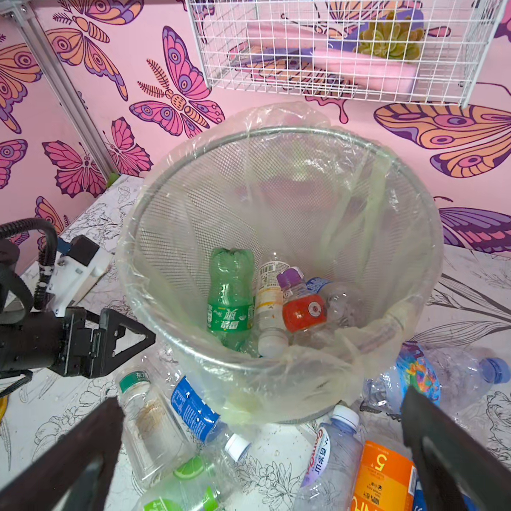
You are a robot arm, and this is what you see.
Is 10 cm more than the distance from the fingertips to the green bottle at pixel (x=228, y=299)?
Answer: No
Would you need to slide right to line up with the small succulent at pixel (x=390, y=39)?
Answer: Yes
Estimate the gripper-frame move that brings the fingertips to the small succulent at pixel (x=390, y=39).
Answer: Right 11.8 cm / up 13.3 cm / forward 26.3 cm
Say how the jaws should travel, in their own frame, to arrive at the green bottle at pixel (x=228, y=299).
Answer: Left 4.5 cm / down 12.3 cm / forward 23.4 cm
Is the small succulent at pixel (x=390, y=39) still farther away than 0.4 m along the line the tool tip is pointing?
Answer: No
